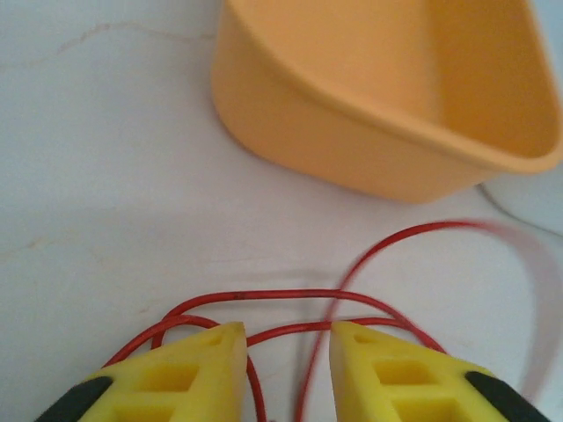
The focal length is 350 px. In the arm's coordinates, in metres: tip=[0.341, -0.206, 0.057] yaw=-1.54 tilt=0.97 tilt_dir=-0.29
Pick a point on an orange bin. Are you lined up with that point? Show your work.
Orange bin: at (405, 100)
Going straight down, the gripper lands at: (242, 349)
Error right in the picture ≈ 0.097 m
Error up in the picture ≈ 0.146 m
Picture right, in the arm's axes = (cos(yaw), sin(yaw)) = (cos(-1.54), sin(-1.54)) = (0.031, -1.000)
Picture up, in the arm's axes = (-sin(yaw), cos(yaw)) = (1.000, 0.031)
Move = error right × picture right + error up × picture up = 0.097 × (0.031, -1.000) + 0.146 × (1.000, 0.031) = (0.149, -0.092) m
Goal = tip + move = (0.341, -0.206) + (0.149, -0.092) = (0.490, -0.298) m
Distance to move = √(0.149² + (-0.092)²) = 0.175 m
Lined up (within 0.02 m)? 0.175 ≥ 0.02, so no
